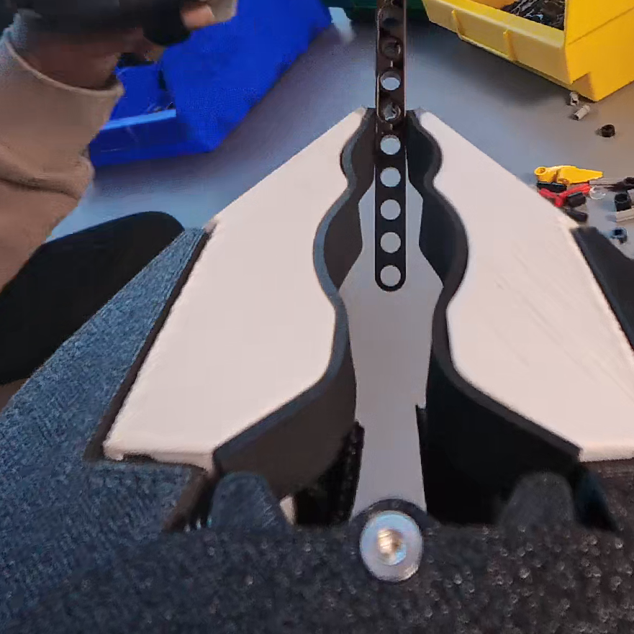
What's the range from the camera to the spot at pixel (47, 272)? No need to be exact. Tell me briefly.
Around 17 inches.
Distance of the spot at pixel (442, 57) from the lens? No need to be exact. Tell me briefly.
Somewhere near 18 inches.
how far between the spot at pixel (47, 272) and the spot at pixel (319, 580)
No need to be exact. Answer in a sentence.
I get 17 inches.
what is distance of the spot at pixel (625, 353) to the camera
No need to be exact. Answer in a sentence.
The camera is 3 inches from the spot at pixel (625, 353).
depth of the spot at pixel (404, 378) relative to the spot at pixel (319, 580), how much more
No need to be exact. Answer in a sentence.
The spot at pixel (404, 378) is farther by 8 inches.
how far away is the spot at pixel (342, 485) from the camera in this shot
No need to be exact. Answer in a sentence.
It's about 10 inches away.
If I'm looking through this camera, how far away is the spot at pixel (6, 491)? No need to be exact. Tell me briefly.
Close to 3 inches.
